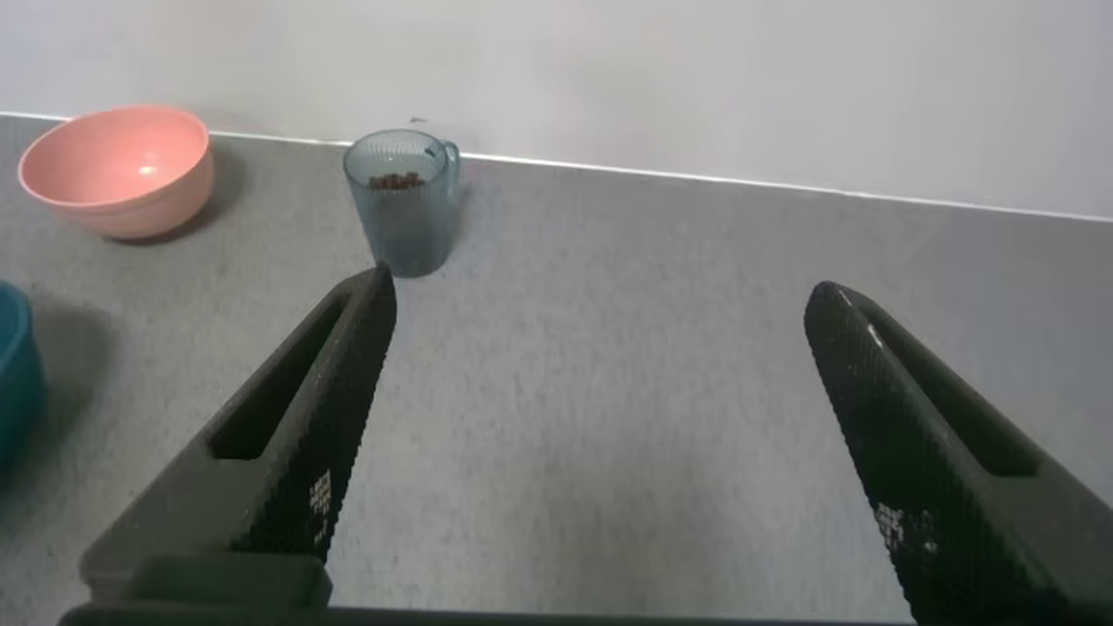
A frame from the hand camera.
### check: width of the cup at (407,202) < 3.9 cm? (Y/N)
N

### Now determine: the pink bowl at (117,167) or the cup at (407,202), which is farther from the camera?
The pink bowl

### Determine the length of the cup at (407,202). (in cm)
13 cm

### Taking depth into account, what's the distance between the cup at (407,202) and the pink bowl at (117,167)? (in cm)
33 cm

